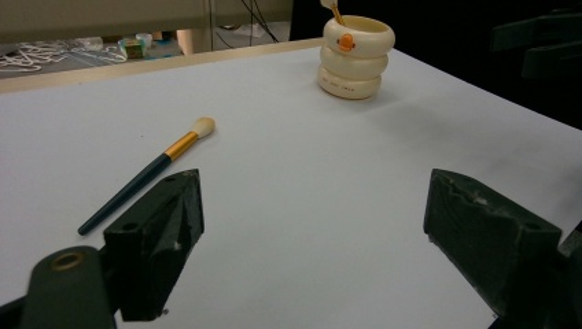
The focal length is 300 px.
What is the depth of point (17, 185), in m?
0.263
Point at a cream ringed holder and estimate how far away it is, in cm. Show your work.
Position in the image: (356, 62)
Edge pixels: (321, 49), (388, 51)
Apparent span = √((388 - 321)² + (51 - 49)²) = 67 px
Actual span ≈ 9.5 cm
Distance from the camera = focal length · actual span / apparent span = 300 · 9.5 / 67 = 42.5 cm
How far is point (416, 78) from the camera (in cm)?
55.2
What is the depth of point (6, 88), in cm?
41.2
